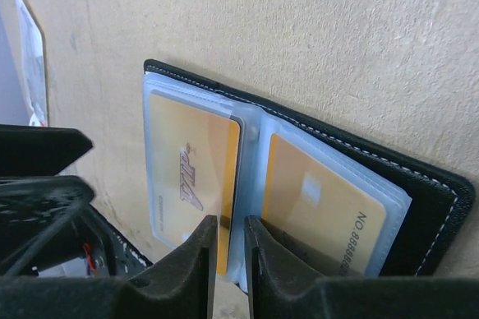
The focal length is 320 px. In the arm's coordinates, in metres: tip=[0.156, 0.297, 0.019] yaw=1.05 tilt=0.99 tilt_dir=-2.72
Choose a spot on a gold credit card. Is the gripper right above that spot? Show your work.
Gold credit card: pixel (311, 203)
Spot straight below the gripper: (231, 221)
Gap right in the image: about 0.042 m
Gap up in the image: about 0.023 m
Image right, in the arm's axes = (cos(yaw), sin(yaw)) = (cos(1.05), sin(1.05)) = (0.498, 0.867)
Image up, in the arm's axes = (-sin(yaw), cos(yaw)) = (-0.867, 0.498)
Move = gap right * image right + gap up * image up = 0.042 * (0.498, 0.867) + 0.023 * (-0.867, 0.498) = (0.001, 0.048) m
Goal = tip + move = (0.156, 0.297) + (0.001, 0.048) = (0.157, 0.345) m
Length of the move = sqrt(0.001^2 + 0.048^2) = 0.048 m
Lined up (within 0.02 m)? 0.048 >= 0.02, so no
